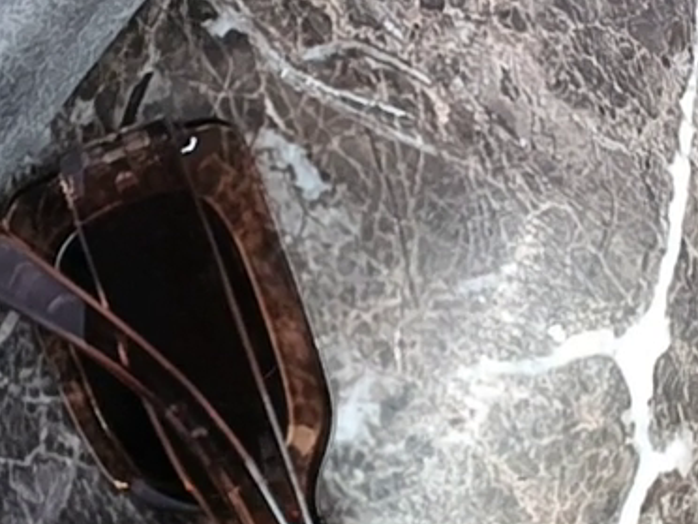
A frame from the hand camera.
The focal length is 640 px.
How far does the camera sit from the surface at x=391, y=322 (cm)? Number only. 11.7
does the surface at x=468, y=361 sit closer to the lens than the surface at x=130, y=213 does no
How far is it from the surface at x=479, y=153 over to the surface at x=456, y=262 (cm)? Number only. 2.2
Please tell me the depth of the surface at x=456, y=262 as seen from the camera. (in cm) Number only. 12.2
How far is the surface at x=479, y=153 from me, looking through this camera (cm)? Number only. 12.5
